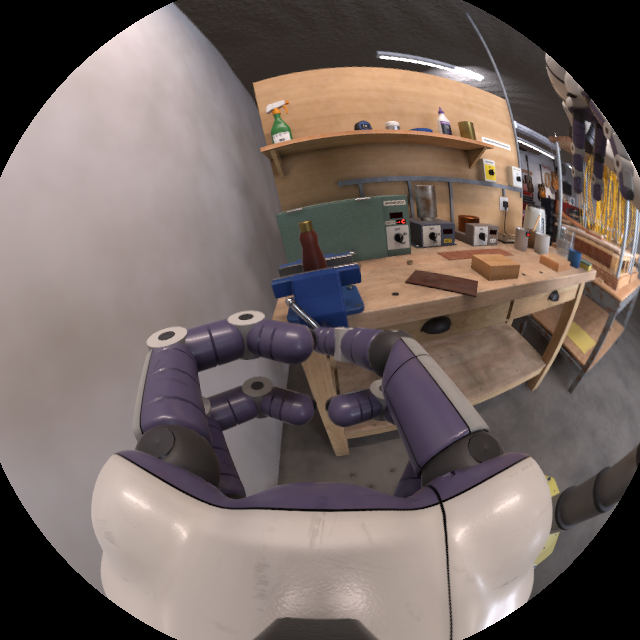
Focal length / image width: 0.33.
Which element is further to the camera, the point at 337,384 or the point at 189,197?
the point at 337,384

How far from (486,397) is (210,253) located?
1454 mm

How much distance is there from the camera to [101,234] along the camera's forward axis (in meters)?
0.240

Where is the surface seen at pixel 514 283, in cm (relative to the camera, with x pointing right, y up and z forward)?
(54.8, 10.3, 41.0)

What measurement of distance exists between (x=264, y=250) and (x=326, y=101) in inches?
43.37

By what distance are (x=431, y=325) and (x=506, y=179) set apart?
3.870 feet

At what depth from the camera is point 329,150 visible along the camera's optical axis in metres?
0.715

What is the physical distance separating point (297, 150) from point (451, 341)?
1.327 metres

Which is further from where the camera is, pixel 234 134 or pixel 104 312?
pixel 234 134

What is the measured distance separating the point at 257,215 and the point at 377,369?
1595 mm

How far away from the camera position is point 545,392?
2.562 ft

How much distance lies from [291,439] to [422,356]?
1.222 metres

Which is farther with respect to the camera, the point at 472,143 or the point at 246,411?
the point at 472,143

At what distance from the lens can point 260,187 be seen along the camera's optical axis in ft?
5.083

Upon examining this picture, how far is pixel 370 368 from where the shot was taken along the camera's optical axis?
126 millimetres

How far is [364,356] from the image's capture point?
0.125m

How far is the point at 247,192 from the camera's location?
120.9 cm

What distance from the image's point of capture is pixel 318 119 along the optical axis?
62.8 cm

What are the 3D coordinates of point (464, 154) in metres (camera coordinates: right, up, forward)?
(0.747, 0.855, 0.666)

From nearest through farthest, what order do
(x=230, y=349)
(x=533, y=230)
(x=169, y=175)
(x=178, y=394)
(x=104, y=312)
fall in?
(x=178, y=394)
(x=230, y=349)
(x=104, y=312)
(x=169, y=175)
(x=533, y=230)

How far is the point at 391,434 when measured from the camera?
99.1 cm

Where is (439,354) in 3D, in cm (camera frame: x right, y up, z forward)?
(69.5, -20.1, 108.3)

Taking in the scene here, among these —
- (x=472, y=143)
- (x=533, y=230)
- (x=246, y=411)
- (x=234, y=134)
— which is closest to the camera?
(x=246, y=411)
